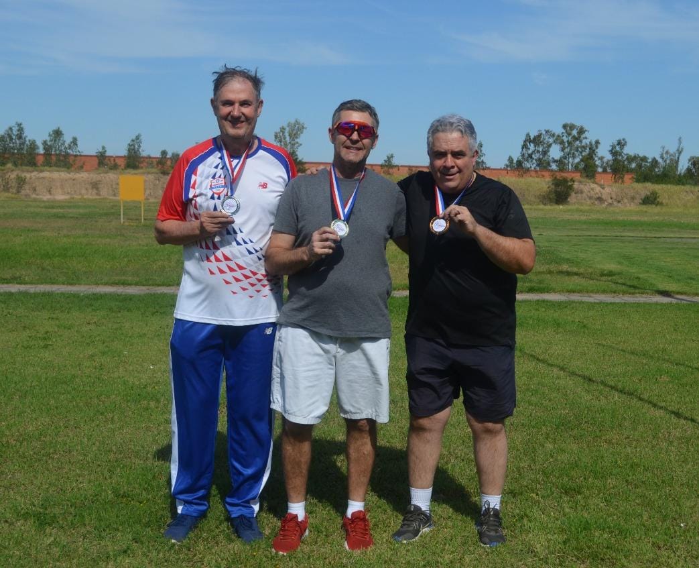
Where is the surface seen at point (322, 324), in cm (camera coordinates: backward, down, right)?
(-380, 19, -13)

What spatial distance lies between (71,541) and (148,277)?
11.6 m

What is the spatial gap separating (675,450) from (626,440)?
35cm

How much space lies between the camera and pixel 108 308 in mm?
11453

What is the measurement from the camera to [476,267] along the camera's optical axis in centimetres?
387

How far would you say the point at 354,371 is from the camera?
12.7 feet

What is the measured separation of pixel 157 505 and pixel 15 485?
889 millimetres

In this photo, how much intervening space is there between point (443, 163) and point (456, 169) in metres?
0.07

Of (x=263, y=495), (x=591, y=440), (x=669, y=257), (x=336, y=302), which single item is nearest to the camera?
(x=336, y=302)

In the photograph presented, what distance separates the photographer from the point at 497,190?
12.7 feet

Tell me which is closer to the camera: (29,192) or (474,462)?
(474,462)

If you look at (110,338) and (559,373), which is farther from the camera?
(110,338)

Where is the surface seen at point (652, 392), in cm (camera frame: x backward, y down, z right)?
(-703, 94, 262)

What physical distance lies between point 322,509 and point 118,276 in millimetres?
11774

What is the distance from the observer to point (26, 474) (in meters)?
4.84

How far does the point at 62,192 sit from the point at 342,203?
261ft

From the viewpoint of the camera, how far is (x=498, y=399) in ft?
13.1

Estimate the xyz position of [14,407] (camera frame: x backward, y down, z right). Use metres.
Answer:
(-6.25, 0.95, -2.57)

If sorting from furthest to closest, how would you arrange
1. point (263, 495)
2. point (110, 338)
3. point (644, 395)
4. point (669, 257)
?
point (669, 257) → point (110, 338) → point (644, 395) → point (263, 495)

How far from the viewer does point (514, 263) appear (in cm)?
375

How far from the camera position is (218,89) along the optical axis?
12.8 ft

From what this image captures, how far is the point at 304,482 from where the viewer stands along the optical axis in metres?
4.05
